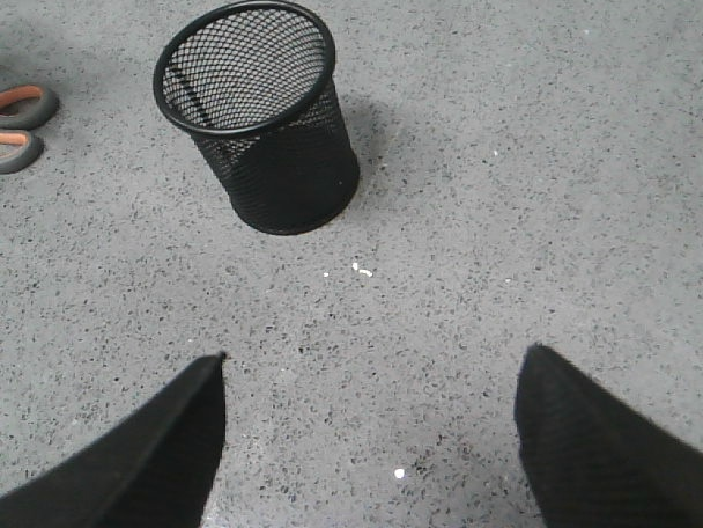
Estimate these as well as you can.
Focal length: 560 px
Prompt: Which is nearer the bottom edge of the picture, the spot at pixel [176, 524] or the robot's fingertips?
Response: The spot at pixel [176, 524] is closer to the bottom edge than the robot's fingertips.

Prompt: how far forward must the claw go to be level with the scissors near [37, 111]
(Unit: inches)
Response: 12.4 in along the approach axis.

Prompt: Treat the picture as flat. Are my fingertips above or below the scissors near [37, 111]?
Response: In the picture, the fingertips are below the scissors near [37, 111].

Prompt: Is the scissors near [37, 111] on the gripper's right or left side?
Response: left

